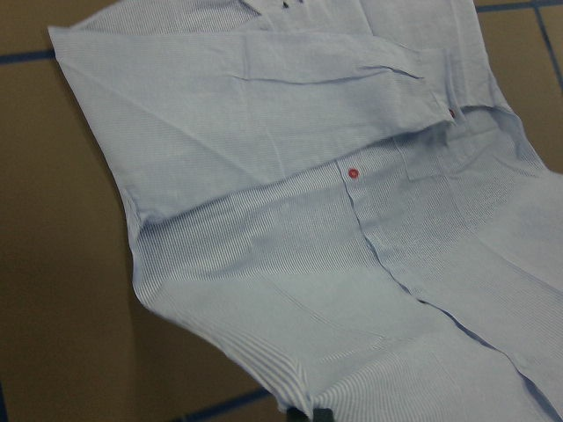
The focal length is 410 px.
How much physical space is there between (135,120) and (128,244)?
0.445ft

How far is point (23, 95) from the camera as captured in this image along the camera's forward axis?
0.423m

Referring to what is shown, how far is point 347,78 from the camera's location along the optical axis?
0.515m

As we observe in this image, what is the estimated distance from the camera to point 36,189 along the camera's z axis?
41.5cm

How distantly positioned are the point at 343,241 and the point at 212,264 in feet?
0.512

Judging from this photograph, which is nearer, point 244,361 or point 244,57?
point 244,361

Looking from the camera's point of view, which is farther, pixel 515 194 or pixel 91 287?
pixel 515 194

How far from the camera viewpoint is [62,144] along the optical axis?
427 millimetres

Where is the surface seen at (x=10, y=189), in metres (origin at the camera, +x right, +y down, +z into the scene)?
(-0.272, -0.024, 0.409)

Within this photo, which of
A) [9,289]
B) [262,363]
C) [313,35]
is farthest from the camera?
[313,35]

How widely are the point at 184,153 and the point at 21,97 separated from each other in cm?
17.4

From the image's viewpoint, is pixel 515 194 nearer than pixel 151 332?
No

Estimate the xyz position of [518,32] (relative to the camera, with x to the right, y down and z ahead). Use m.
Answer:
(0.350, -0.268, 0.603)

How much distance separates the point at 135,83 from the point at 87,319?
0.258 meters

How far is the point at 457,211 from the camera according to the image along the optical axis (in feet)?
1.743

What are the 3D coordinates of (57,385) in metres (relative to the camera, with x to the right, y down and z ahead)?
(-0.223, 0.171, 0.404)

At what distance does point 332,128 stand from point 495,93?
257mm

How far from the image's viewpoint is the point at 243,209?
454 millimetres

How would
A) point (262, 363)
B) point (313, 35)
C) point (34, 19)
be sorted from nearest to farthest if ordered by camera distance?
point (262, 363)
point (34, 19)
point (313, 35)

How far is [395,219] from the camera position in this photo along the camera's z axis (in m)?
0.506

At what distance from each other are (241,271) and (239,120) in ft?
0.571

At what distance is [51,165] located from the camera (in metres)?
0.422

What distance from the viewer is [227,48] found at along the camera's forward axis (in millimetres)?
481
